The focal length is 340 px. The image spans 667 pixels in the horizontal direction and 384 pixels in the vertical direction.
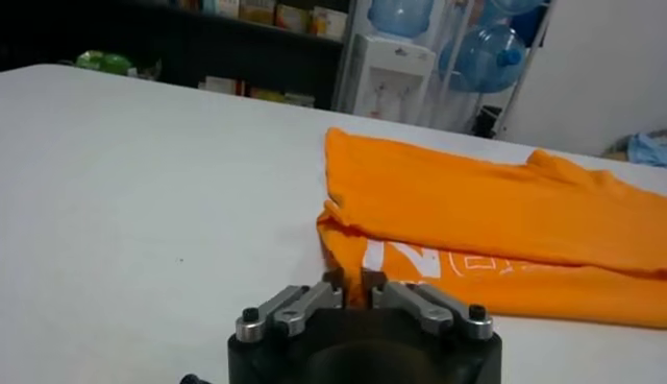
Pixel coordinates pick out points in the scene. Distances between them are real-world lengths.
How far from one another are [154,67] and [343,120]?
144.0 cm

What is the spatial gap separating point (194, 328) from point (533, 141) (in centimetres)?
228.4

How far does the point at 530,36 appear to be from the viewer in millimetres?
1444

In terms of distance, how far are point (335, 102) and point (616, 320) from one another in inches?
62.90

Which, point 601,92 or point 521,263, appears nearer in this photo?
point 521,263

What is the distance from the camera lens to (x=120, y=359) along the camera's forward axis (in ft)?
0.518

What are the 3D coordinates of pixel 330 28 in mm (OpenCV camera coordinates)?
(-24, -692, 1420)

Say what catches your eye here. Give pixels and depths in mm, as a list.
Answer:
- shirt [469,210]: 355 mm

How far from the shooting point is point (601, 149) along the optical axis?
211.0cm

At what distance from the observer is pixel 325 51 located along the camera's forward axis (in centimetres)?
166.4

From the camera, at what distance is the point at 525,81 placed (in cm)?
186.0

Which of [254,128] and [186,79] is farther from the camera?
[186,79]

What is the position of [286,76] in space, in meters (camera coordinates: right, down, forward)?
(-0.254, -0.593, 1.715)

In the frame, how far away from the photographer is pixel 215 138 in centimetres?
40.1

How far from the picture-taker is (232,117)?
47.4 cm

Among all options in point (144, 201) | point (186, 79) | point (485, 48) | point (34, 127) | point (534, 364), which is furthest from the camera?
point (186, 79)

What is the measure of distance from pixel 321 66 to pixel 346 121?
126.0 cm

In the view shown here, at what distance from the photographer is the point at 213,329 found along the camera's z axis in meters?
0.182
